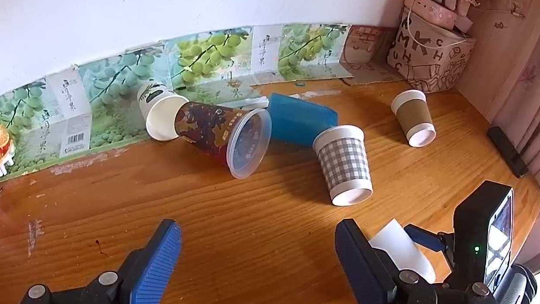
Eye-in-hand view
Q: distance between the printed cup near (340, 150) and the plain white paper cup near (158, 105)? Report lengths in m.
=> Roughly 0.242 m
